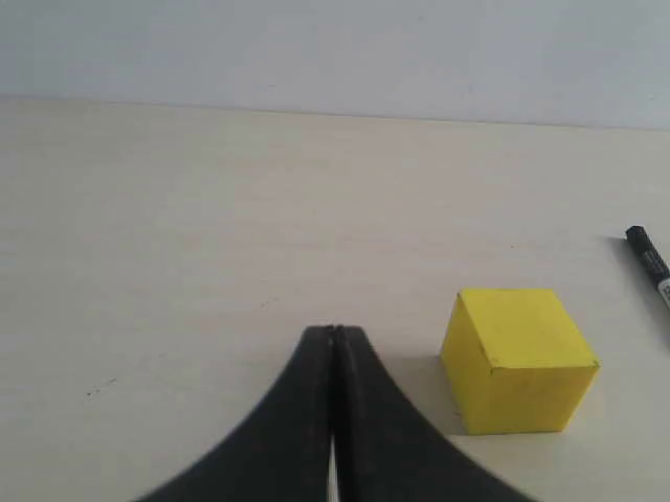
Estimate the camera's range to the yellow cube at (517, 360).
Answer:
26.9cm
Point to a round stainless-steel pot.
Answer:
not in frame
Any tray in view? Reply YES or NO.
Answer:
NO
